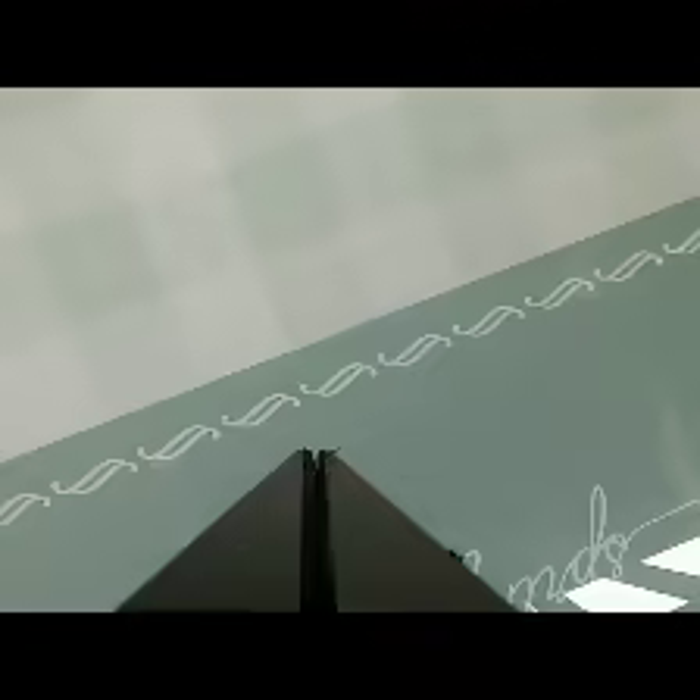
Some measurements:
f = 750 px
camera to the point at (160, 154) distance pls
0.294 m

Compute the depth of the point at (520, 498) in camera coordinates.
0.333 m

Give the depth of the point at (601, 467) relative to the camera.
0.340 m

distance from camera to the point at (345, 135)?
0.308 m

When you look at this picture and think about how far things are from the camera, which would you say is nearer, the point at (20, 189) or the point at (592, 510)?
The point at (20, 189)

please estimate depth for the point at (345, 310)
0.312 m

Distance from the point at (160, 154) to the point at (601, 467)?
0.234 m

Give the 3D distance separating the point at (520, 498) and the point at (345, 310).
0.115 m

